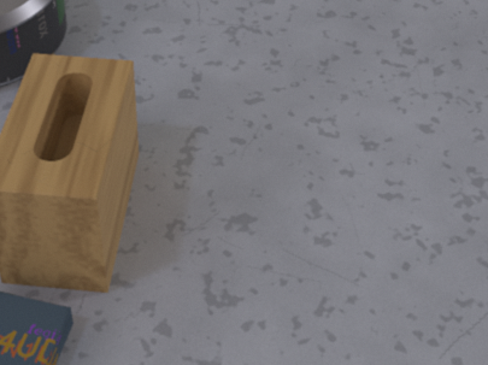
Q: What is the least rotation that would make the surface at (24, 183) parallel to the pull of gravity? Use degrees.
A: 90
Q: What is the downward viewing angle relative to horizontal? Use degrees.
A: 47
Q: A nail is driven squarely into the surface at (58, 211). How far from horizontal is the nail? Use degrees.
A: 0
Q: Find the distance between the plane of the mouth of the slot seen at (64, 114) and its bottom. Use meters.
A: 0.020
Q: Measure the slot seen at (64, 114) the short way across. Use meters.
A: 0.012
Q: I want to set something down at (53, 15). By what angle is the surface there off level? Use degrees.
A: 90
